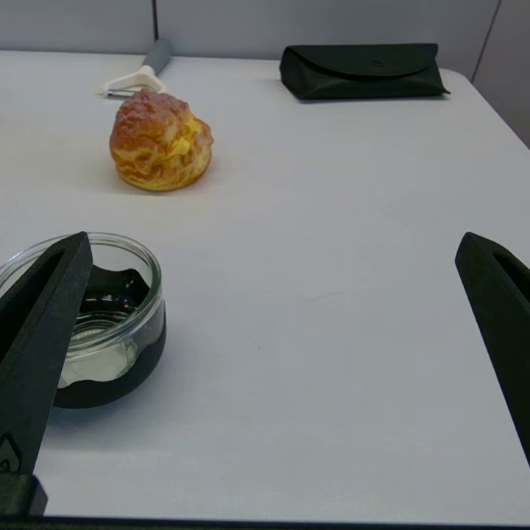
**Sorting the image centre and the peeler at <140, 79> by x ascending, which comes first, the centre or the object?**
The object

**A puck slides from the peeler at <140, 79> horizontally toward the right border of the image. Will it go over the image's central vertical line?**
Yes

